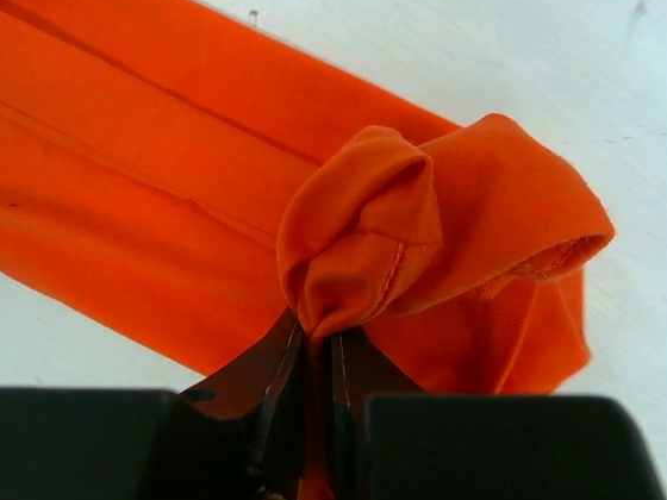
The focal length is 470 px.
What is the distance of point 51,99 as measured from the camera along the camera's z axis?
234 millimetres

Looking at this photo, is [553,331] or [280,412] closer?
[280,412]

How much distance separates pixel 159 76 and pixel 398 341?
170 millimetres

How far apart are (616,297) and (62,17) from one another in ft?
0.98

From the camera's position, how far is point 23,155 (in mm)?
242

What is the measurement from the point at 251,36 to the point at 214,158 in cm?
6.1

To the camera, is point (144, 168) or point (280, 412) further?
point (144, 168)

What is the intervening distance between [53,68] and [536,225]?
240mm

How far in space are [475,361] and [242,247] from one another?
0.12 metres

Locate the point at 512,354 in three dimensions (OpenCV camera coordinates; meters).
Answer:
(0.076, 0.044, 0.194)

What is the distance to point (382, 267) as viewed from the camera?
10.5 cm

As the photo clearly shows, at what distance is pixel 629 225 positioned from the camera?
0.682 feet

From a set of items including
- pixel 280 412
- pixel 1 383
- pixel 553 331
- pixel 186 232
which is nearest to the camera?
pixel 280 412

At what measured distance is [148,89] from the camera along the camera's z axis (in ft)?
0.75

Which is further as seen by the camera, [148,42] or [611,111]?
[148,42]

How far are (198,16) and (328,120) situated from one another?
8.3cm

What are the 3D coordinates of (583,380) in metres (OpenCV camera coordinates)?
(0.118, 0.062, 0.215)

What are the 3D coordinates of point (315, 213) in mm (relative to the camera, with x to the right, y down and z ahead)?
(-4, -9, 113)

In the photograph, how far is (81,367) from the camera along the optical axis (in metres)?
0.25

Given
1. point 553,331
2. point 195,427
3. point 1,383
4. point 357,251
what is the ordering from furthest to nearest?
point 1,383
point 553,331
point 357,251
point 195,427

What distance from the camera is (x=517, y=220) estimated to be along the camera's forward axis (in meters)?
0.12

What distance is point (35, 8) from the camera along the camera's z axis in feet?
0.78

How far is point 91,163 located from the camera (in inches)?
9.23
